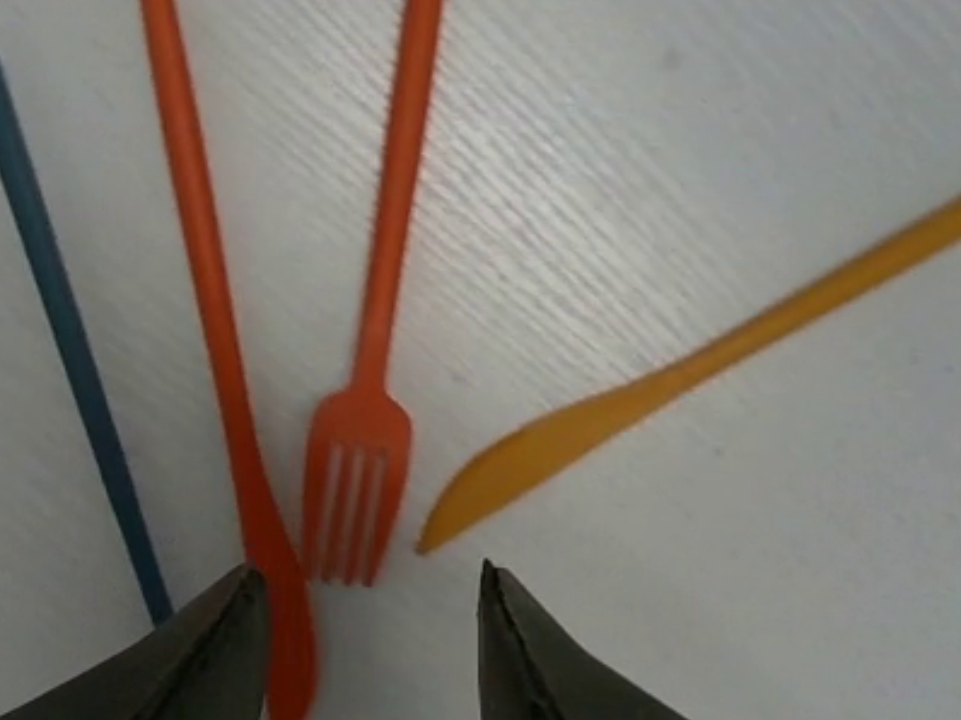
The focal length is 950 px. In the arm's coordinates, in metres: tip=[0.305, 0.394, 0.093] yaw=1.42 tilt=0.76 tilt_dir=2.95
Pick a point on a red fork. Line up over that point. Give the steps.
Red fork: pixel (358, 472)
Where the gripper would land: (371, 520)
Error right in the picture ≈ -0.003 m
Error up in the picture ≈ 0.012 m
Picture right, in the arm's axes = (cos(yaw), sin(yaw)) = (cos(1.42), sin(1.42)) = (0.150, 0.989)
Picture up, in the arm's axes = (-sin(yaw), cos(yaw)) = (-0.989, 0.150)
Move = error right * picture right + error up * picture up = -0.003 * (0.150, 0.989) + 0.012 * (-0.989, 0.150) = (-0.012, -0.001) m
Goal = tip + move = (0.305, 0.394) + (-0.012, -0.001) = (0.293, 0.393) m
Distance to move = sqrt((-0.012)^2 + (-0.001)^2) = 0.012 m
Lined up before moving (within 0.02 m)? 0.012 < 0.02, so yes
